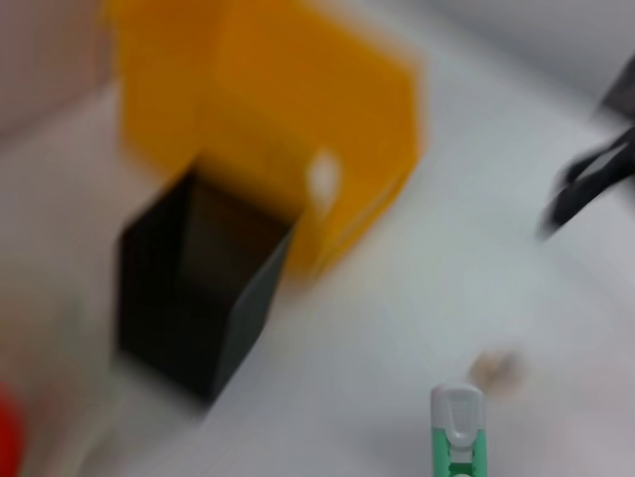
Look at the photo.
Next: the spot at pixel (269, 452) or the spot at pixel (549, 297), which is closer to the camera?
spot at pixel (269, 452)
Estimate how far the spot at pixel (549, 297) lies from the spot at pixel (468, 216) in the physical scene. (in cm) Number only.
8.7
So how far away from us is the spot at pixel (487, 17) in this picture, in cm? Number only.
65.9
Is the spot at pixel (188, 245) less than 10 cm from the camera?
no
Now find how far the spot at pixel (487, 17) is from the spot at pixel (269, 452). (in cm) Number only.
52.4
